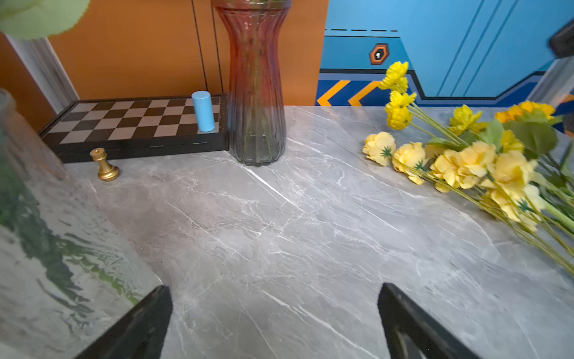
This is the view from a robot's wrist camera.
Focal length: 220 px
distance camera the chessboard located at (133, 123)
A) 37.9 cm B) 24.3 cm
A
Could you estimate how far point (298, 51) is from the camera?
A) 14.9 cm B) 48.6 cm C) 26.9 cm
B
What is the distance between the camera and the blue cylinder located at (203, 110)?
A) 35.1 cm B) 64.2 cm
A
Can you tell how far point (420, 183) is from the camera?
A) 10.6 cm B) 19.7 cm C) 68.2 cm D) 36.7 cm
D
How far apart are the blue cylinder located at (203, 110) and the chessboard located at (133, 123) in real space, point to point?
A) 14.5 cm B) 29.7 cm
A
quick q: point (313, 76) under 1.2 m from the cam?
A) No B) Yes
B
